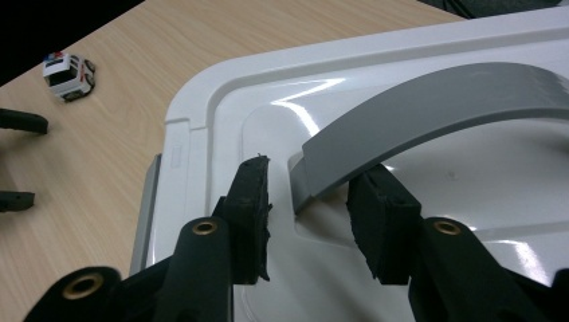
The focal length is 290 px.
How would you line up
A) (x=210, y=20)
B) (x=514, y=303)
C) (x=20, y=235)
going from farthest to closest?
(x=210, y=20) → (x=20, y=235) → (x=514, y=303)

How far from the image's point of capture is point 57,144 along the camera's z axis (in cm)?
32.5

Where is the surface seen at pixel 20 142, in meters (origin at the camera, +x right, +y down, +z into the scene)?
(-0.302, -0.020, 0.332)

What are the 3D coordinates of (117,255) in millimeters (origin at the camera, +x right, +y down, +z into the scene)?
(-144, 82, 250)

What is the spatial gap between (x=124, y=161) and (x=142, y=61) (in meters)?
0.154

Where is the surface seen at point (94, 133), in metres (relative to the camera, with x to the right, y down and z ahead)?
(-0.212, -0.030, 0.325)

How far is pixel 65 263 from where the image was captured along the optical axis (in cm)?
25.3

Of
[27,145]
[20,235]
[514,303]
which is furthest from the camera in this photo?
[27,145]

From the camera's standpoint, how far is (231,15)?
0.405 m

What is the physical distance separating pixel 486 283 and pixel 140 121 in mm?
343

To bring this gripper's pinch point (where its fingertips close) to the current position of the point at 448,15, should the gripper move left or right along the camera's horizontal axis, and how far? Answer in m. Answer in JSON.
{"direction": "right", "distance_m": 0.194}

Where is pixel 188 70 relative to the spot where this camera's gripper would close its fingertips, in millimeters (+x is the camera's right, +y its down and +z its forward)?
(-126, -118, 246)

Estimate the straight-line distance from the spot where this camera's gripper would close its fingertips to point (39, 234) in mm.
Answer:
291

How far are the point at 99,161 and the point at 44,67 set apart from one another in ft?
0.453

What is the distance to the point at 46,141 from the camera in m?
0.329

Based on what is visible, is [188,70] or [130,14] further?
[130,14]

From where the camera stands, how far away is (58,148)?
1.056 ft

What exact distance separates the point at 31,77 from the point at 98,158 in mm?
201

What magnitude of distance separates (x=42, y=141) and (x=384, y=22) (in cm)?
42.9

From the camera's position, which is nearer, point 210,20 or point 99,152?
point 99,152

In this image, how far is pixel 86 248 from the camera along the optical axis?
25.7 centimetres

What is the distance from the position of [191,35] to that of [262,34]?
0.099 metres

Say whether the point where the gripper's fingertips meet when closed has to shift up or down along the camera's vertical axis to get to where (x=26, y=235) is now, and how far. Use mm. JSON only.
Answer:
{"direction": "down", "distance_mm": 64}

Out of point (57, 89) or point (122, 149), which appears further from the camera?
point (57, 89)

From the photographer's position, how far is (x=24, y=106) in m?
0.362

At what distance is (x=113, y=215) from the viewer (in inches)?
10.65

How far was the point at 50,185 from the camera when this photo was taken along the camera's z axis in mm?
297
